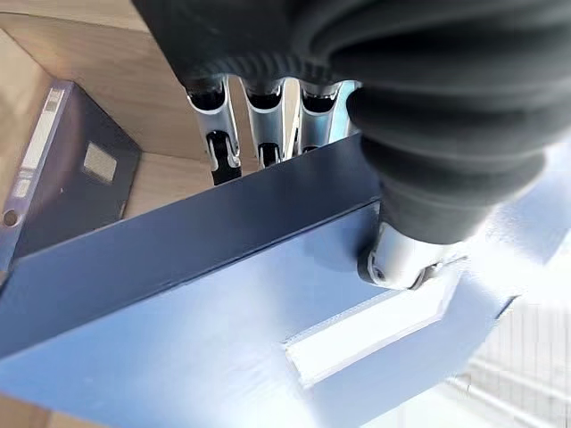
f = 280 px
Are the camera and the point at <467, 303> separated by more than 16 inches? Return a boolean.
False
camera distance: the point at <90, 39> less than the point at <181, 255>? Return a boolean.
False
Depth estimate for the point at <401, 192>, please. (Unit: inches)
~2.5 inches.
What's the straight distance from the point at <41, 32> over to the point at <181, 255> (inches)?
~18.0 inches.
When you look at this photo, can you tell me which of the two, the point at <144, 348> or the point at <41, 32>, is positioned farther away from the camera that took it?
The point at <41, 32>.
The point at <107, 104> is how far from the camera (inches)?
~18.8 inches.
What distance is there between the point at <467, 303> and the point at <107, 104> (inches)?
~23.0 inches.
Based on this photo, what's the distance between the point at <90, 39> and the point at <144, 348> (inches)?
~16.7 inches.
